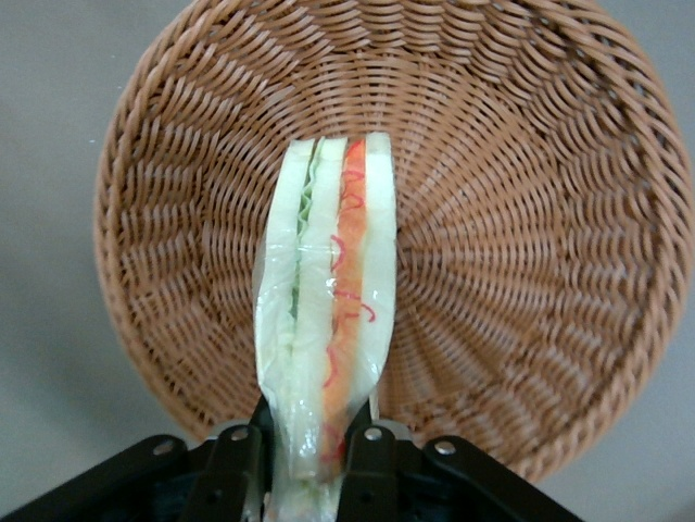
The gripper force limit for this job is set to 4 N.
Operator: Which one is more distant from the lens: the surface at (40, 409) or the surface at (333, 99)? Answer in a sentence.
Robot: From the camera's viewpoint, the farther of the surface at (40, 409) and the surface at (333, 99) is the surface at (40, 409).
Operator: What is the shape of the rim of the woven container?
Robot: The rim of the woven container is round.
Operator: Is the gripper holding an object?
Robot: Yes, the gripper is holding an object.
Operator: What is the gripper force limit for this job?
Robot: The gripper force limit is 4 N.
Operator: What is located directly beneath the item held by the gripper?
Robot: A woven wicker basket.
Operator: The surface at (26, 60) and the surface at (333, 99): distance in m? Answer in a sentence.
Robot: The surface at (26, 60) and the surface at (333, 99) are 0.195 m apart.
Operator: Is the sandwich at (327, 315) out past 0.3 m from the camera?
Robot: no
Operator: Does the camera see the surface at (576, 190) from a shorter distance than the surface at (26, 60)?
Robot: yes
